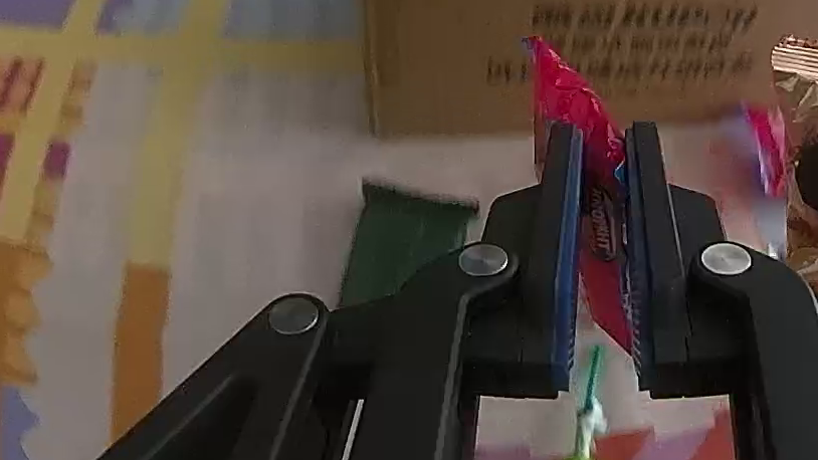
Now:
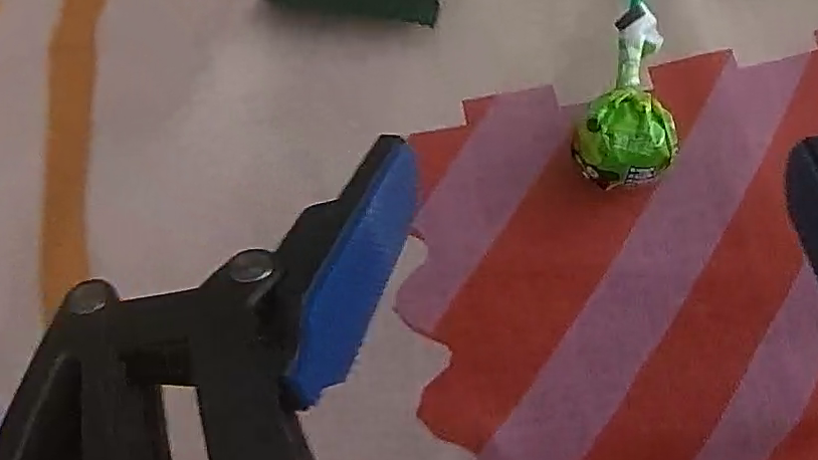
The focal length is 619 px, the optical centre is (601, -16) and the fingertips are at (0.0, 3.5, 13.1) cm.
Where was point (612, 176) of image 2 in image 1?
out of view
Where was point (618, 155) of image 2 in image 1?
out of view
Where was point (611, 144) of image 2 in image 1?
out of view
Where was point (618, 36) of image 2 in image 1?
[576, 421]
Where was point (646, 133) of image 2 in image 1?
out of view
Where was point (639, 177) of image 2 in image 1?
out of view
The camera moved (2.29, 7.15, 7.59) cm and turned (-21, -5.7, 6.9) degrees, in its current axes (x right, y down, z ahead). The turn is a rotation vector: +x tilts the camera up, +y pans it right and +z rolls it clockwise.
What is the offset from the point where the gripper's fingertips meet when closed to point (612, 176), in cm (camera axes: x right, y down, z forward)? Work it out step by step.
Match in image 1: out of view, so can't triangulate
Depth ≈ 13.7 cm
Right of the camera ≈ 0.3 cm
Down from the camera ≈ 4.4 cm
From the fingertips = (right, down, depth) - fingertips = (0.3, 4.4, 13.7) - (0.0, 3.5, 13.1) = (0.3, 0.9, 0.6) cm
Between the fingers? maybe
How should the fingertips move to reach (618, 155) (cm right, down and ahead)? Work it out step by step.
Match in image 1: out of view, so can't triangulate
Depth ≈ 13.3 cm
Right of the camera = (x - centre x) × depth / focal length = (618 - 601) × 13.3 / 619 = 0.4 cm
Down from the camera = (y - centre y) × depth / focal length = (155 - (-16)) × 13.3 / 619 = 3.7 cm
From the fingertips = (right, down, depth) - fingertips = (0.4, 3.7, 13.3) - (0.0, 3.5, 13.1) = (0.4, 0.2, 0.2) cm
Between the fingers? yes
